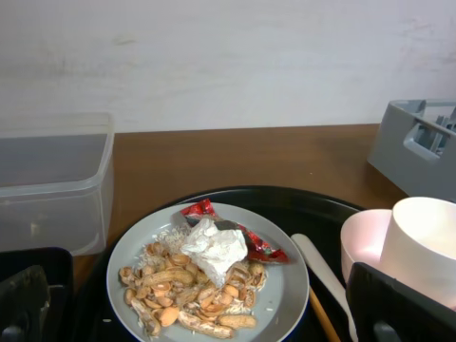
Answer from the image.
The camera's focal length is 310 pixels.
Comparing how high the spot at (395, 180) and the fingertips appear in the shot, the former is higher.
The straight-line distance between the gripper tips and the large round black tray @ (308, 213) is 32.6 centimeters.
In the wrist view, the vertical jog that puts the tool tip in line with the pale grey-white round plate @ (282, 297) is 15.3 centimeters down.
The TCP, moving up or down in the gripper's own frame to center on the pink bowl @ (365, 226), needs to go 11.1 centimeters down.
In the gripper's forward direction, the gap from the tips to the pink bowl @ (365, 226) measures 18.0 centimeters.
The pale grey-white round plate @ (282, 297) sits 27.8 centimeters from the camera.
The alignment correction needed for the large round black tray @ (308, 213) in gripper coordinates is 13.7 centimeters right and 14.7 centimeters down.
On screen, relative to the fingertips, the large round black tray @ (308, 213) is higher.
